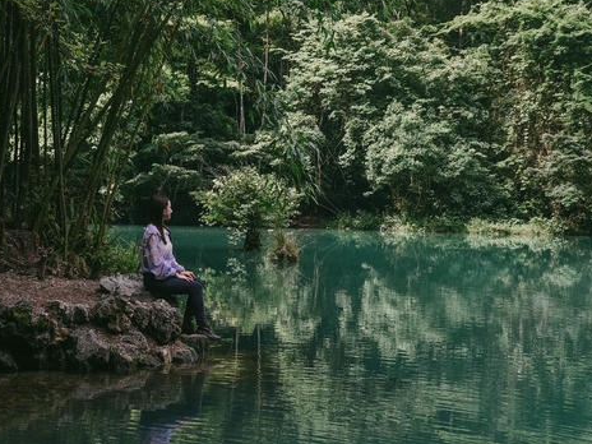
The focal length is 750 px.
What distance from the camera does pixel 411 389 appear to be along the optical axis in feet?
15.5

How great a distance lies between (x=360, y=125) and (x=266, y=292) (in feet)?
63.4

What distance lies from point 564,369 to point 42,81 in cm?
532

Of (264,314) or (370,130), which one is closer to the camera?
(264,314)

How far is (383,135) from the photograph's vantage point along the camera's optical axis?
27213 mm

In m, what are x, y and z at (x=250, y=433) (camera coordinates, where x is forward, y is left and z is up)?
(3.66, 0.22, -1.04)

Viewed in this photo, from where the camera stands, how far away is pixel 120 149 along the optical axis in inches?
286

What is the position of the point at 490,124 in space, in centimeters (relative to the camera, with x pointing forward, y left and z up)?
(2859, -741, 371)

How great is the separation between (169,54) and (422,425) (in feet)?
12.4

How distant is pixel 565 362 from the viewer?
18.9 feet

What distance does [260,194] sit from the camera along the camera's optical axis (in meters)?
15.1

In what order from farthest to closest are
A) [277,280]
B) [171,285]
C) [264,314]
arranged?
[277,280], [264,314], [171,285]

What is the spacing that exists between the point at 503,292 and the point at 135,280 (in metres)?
5.86

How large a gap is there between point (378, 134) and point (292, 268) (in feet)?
50.0

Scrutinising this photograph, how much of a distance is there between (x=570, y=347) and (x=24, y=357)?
442 cm

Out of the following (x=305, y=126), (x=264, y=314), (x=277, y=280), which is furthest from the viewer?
(x=305, y=126)

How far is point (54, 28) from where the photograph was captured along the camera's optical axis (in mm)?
4938

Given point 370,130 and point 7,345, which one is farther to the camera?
point 370,130

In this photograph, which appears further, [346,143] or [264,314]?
[346,143]

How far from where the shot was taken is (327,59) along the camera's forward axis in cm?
2831

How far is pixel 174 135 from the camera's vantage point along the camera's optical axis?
85.4 feet

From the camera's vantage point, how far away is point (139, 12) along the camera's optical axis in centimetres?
584

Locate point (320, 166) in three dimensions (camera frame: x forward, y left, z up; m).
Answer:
(29.70, -0.99, 2.20)
